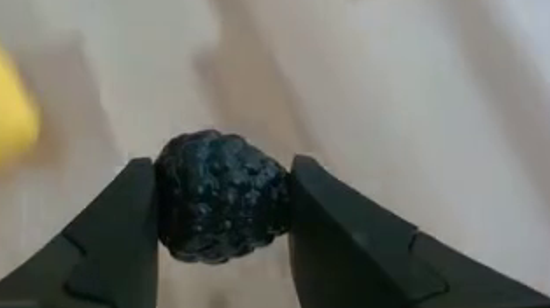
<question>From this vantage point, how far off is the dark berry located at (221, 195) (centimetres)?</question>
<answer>9.6 centimetres.</answer>
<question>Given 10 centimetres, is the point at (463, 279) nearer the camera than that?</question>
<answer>Yes.</answer>
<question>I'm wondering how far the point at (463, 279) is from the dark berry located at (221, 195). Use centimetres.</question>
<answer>3.9 centimetres.</answer>
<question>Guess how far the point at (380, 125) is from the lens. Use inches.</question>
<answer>7.3 inches.</answer>
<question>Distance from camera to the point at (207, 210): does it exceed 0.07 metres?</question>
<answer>Yes.</answer>
